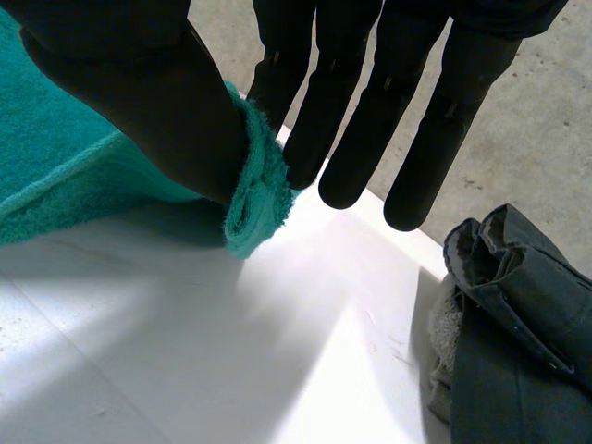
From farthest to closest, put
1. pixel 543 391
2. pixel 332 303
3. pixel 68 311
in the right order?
pixel 332 303 → pixel 543 391 → pixel 68 311

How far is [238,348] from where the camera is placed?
0.597 feet

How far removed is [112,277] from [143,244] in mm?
33

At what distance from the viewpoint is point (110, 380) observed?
13.5 centimetres

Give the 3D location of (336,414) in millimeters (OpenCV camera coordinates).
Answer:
(22, 99, 183)

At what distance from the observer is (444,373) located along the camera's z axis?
23.0 centimetres

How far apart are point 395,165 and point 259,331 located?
1.556 feet

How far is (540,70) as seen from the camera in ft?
1.662

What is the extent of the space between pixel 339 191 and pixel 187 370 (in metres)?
0.100

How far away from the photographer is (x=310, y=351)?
0.210 meters

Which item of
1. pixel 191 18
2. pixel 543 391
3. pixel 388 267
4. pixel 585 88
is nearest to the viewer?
pixel 543 391

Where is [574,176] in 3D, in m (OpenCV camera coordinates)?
(0.406, -0.062, 0.519)

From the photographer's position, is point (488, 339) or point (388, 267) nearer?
point (488, 339)

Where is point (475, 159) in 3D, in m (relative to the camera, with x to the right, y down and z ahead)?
(0.284, -0.092, 0.562)

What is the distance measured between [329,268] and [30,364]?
0.715 feet

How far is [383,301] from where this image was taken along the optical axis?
31.2 cm

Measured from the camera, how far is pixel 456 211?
588 millimetres

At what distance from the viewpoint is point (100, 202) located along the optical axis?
0.193 m

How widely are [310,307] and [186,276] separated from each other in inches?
3.41

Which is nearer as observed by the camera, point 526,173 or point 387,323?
point 387,323

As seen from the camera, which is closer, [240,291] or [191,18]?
[240,291]

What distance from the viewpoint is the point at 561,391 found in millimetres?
182

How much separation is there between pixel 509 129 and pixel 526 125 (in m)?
0.023
